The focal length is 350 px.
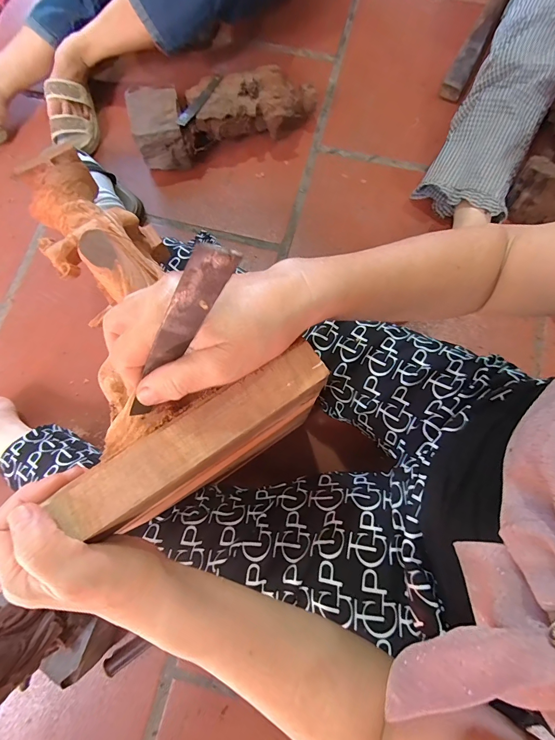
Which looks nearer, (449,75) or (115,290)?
(115,290)

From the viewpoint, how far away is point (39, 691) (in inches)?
21.59

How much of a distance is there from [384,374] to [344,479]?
0.148 meters

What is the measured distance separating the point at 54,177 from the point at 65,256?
0.226m

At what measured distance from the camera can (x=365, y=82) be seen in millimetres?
807

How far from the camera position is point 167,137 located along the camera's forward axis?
2.229 feet

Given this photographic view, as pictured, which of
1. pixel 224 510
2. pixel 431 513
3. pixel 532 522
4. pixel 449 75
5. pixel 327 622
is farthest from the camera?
pixel 449 75

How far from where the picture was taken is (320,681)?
242 mm

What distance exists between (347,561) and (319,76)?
40.63 inches

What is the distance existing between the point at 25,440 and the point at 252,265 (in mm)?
503

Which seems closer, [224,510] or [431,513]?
[431,513]

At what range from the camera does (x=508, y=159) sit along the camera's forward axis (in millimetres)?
662

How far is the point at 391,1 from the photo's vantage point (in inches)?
32.87

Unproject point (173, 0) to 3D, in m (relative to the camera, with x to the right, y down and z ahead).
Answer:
(-0.184, -0.656, 0.618)

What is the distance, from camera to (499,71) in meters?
0.670

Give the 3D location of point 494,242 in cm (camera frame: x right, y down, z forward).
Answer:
(16.8, -9.8, 26.9)

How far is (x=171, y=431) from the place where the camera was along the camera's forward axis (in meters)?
0.222

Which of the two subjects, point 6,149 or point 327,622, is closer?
point 327,622

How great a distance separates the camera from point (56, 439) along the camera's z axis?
537 millimetres

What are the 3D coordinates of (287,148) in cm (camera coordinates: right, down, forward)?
(2.3, -49.4, 77.6)

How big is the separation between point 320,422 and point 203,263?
51.5 cm

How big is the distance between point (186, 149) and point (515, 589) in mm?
839

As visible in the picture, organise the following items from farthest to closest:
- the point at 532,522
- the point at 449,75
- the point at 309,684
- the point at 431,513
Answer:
the point at 449,75 > the point at 431,513 > the point at 309,684 > the point at 532,522
